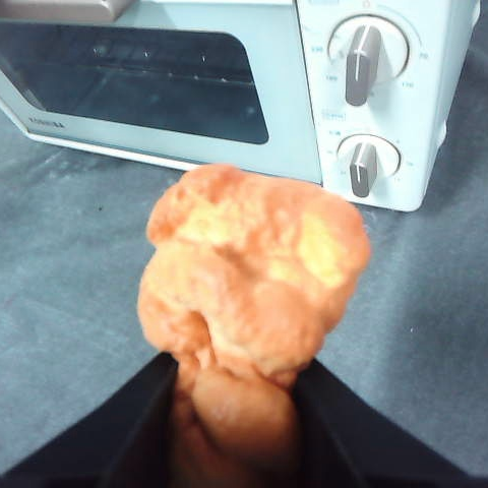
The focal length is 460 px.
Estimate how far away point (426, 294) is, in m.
0.305
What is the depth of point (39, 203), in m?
0.439
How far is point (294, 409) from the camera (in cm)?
9.7
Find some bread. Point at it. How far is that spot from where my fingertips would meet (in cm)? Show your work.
Where the fingertips would meet: pixel (235, 352), depth ≈ 12.3 cm
Bread: pixel (256, 264), depth ≈ 9.3 cm
Ahead = object depth − fingertip depth = 9.3 − 12.3 = -3.0 cm
Right of the fingertips ≈ 0.4 cm
Down from the fingertips ≈ -2.5 cm
Straight-line distance = √(ahead² + right² + down²) = √((-3.0)² + 0.4² + (-2.5)²) = 3.9 cm
